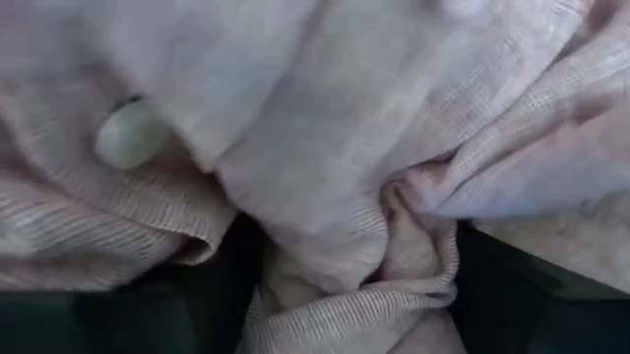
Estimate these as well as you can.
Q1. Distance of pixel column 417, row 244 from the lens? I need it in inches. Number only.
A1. 4.6

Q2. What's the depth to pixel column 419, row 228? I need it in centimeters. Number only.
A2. 12.0

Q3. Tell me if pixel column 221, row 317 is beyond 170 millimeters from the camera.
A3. nope

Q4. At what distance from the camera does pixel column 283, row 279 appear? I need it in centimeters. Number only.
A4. 12.0

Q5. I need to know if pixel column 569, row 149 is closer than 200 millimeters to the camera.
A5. yep

